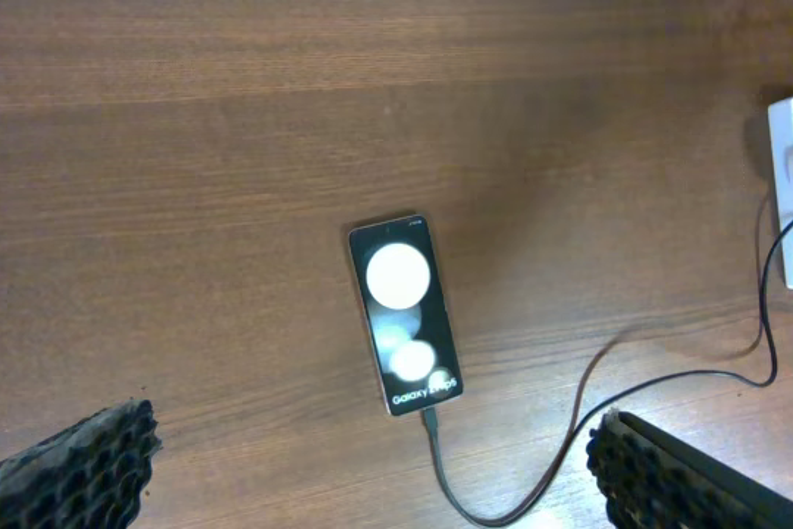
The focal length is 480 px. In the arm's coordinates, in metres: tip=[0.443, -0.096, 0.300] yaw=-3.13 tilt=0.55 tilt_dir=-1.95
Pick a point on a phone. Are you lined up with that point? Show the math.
Phone: at (391, 244)
Going straight down, the gripper lands at: (296, 323)
Offset right in the image ≈ 0.079 m
Offset up in the image ≈ 0.068 m
Image right, in the arm's axes = (cos(yaw), sin(yaw)) = (cos(-3.13), sin(-3.13)) = (-1.000, -0.012)
Image up, in the arm's axes = (-sin(yaw), cos(yaw)) = (0.012, -1.000)
Move = offset right × image right + offset up × image up = 0.079 × (-1.000, -0.012) + 0.068 × (0.012, -1.000) = (-0.078, -0.069) m
New position = tip + move = (0.443, -0.096) + (-0.078, -0.069) = (0.365, -0.165) m
Length of the move = √((-0.078)² + (-0.069)²) = 0.104 m
Lined up (within 0.02 m)? 0.104 ≥ 0.02, so no
